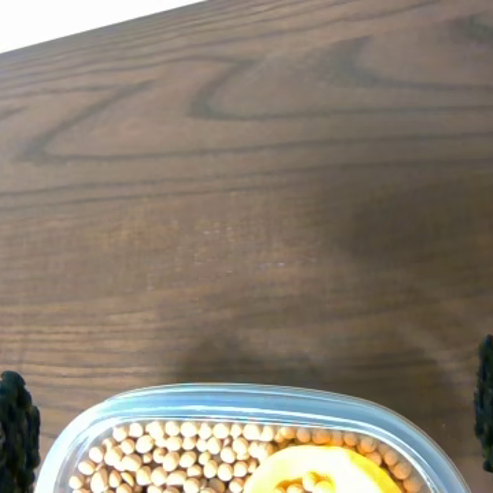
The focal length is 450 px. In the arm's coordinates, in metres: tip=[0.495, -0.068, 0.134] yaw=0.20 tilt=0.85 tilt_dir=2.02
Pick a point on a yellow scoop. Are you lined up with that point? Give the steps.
Yellow scoop: at (301, 459)
Spot straight below the gripper: (292, 414)
Gap right in the picture ≈ 0.001 m
Gap up in the picture ≈ -0.016 m
Picture right, in the arm's axes = (cos(yaw), sin(yaw)) = (cos(0.20), sin(0.20)) = (0.980, 0.199)
Picture up, in the arm's axes = (-sin(yaw), cos(yaw)) = (-0.199, 0.980)
Move = gap right × picture right + gap up × picture up = 0.001 × (0.980, 0.199) + (-0.016) × (-0.199, 0.980) = (0.004, -0.015) m
Goal = tip + move = (0.495, -0.068) + (0.004, -0.015) = (0.499, -0.083) m
Length of the move = √(0.004² + (-0.015)²) = 0.016 m
Lined up (within 0.02 m)? 0.016 < 0.02, so yes
